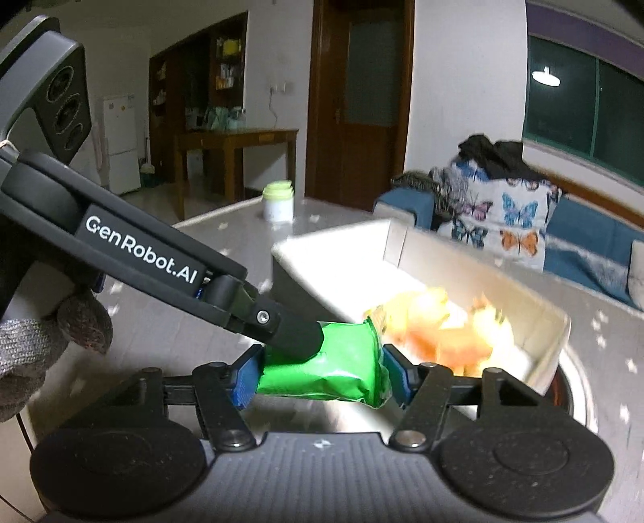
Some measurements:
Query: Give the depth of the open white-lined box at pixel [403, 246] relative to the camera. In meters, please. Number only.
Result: 0.40
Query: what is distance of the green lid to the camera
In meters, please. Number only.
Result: 0.56
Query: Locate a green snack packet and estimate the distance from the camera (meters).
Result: [328, 368], 0.12m
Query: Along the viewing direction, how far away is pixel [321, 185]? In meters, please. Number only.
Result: 2.54
